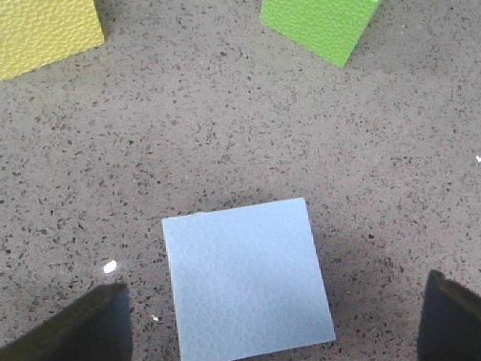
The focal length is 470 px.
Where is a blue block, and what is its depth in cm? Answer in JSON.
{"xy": [247, 284], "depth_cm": 18.3}
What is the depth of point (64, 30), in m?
0.245
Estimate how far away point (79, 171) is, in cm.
24.7
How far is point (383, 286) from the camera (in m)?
0.256
